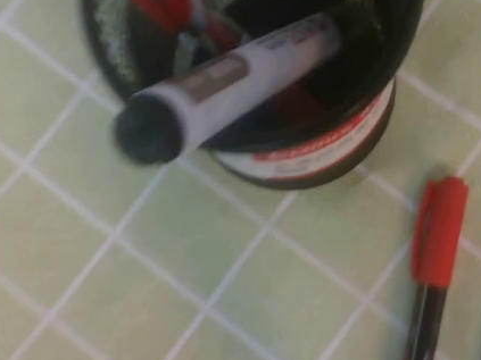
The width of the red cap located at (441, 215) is 16 millimeters.
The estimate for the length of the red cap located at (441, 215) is 41 millimeters.
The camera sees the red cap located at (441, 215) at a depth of 257 millimeters.
